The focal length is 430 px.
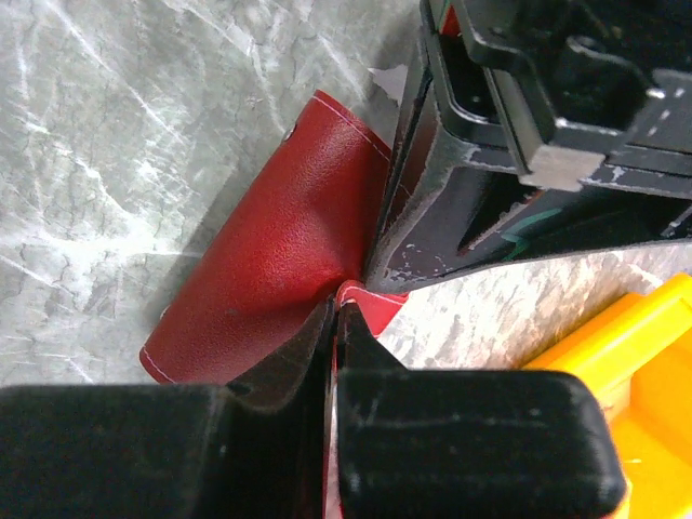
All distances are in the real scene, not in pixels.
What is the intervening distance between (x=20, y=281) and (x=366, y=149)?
0.364ft

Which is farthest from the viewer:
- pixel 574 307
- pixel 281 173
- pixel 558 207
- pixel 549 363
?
pixel 574 307

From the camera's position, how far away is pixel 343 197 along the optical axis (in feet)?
0.450

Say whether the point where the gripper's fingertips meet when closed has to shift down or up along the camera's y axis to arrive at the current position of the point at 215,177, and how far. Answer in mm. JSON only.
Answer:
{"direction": "up", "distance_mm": 42}

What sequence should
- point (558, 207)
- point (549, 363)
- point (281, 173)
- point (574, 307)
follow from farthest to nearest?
point (574, 307) > point (549, 363) > point (281, 173) > point (558, 207)

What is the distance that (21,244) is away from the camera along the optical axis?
0.396 ft

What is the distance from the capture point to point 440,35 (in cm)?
8.7

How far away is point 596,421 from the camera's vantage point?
0.033 metres

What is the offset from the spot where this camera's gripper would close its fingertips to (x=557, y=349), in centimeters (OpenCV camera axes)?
(12.6, 4.0, 10.6)

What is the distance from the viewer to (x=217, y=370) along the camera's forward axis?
0.476 feet

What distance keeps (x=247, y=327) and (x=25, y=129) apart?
0.272 ft

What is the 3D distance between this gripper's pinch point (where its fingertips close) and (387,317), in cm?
2.0

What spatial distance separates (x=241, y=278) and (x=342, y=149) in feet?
0.171

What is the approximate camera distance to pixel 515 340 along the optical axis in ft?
0.827

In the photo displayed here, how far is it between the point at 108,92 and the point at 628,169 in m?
0.126

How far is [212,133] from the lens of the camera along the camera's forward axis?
0.130 m

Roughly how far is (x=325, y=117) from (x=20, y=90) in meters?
0.079

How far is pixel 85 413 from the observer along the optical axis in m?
0.033

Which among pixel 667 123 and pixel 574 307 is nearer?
pixel 667 123

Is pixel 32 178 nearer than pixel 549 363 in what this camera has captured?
Yes

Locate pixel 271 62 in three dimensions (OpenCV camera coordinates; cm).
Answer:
(-2.5, -5.9, 12.9)

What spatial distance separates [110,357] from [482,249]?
0.130 m

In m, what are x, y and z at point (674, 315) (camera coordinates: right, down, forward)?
(0.185, 0.034, 0.243)

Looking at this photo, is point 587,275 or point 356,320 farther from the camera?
point 587,275

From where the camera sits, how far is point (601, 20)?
0.059 meters

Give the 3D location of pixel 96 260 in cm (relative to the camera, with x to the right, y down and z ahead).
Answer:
(-8.0, 0.1, 13.1)

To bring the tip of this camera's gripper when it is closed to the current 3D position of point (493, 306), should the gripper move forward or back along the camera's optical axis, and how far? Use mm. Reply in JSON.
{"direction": "forward", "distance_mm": 80}
